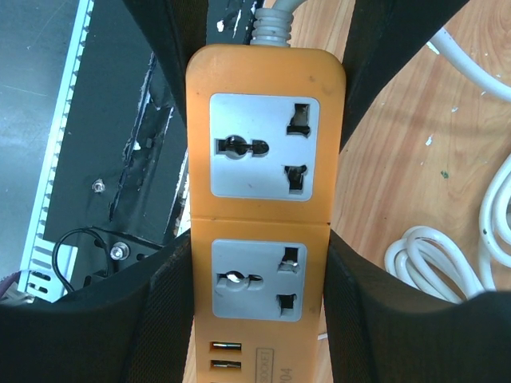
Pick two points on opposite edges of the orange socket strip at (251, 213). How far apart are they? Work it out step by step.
Real span ≈ 4.7 cm
Edges: (191, 213), (330, 213)
Span in the image = 330 - 191 = 139 px
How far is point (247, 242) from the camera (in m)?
0.120
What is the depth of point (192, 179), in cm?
11.3
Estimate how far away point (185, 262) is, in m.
0.116
